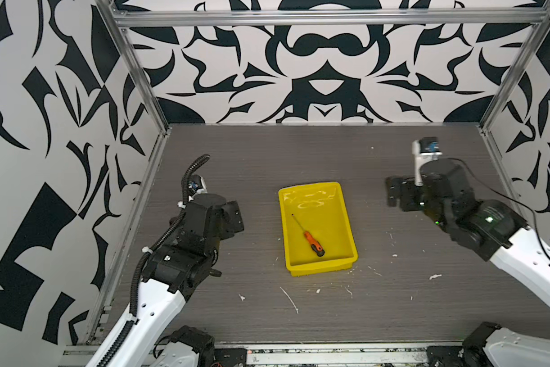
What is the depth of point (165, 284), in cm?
50.1
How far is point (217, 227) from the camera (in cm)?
59.4
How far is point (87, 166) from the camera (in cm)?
86.9
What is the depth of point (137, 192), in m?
1.12
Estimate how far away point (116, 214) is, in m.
1.01
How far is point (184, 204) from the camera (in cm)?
57.0
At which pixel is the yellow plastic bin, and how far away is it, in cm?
(319, 237), 94.6 cm
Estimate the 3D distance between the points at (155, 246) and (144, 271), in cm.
5.7
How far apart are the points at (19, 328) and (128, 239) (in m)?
0.37
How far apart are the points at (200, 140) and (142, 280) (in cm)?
81.8
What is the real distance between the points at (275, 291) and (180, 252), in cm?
37.4
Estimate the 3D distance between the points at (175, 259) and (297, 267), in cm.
36.5
